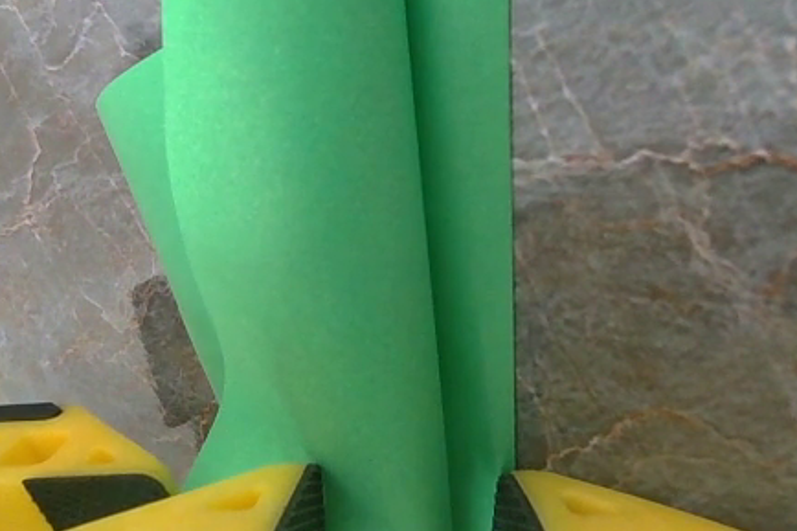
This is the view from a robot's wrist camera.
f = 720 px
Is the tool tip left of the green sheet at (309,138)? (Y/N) N.
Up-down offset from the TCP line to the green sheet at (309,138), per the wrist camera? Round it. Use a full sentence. Measured in the wrist cam image, the green sheet at (309,138)'s vertical distance from the end effector's aim line is 5 cm up.
